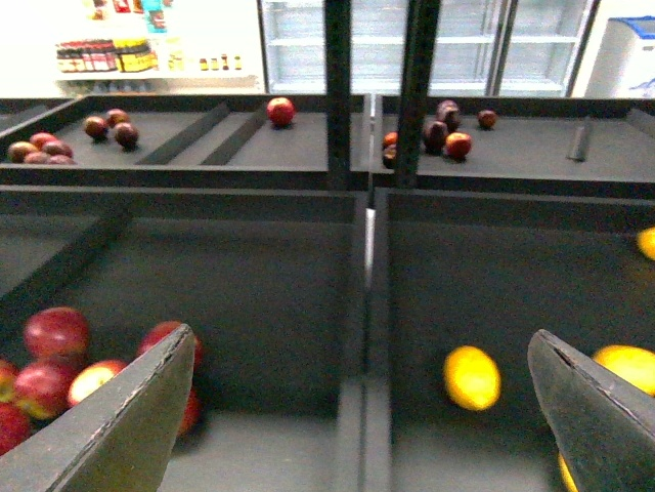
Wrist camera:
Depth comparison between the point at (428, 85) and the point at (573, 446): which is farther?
Of the point at (428, 85) and the point at (573, 446), the camera is farther from the point at (428, 85).
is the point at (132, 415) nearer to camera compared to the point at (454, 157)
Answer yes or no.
Yes
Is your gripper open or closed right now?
Your gripper is open.
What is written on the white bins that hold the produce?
The bins are black, not white.
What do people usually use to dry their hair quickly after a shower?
A hair dryer.
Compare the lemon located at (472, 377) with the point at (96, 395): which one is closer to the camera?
When the lemon located at (472, 377) and the point at (96, 395) are compared by distance to the camera, the closer is the point at (96, 395).
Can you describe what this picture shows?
Your two gripper fingers reach over dark, mostly empty produce bins holding a few red and yellow fruits, with shelves of bottles and a glass-fronted cabinet in the background.
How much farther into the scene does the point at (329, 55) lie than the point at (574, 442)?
In this image, the point at (329, 55) is behind the point at (574, 442) by roughly 26.1 inches.
